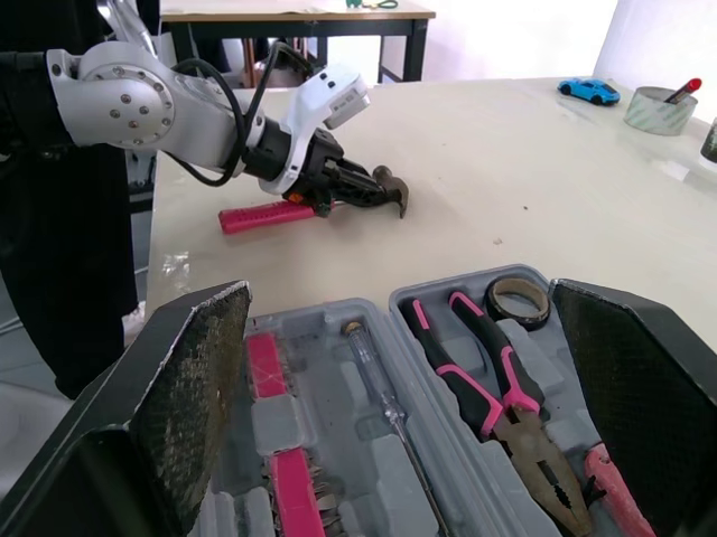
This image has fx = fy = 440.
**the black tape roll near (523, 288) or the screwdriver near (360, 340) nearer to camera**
screwdriver

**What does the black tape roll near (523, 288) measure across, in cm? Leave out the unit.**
4.3

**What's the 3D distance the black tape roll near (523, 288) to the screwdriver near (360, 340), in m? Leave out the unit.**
0.127

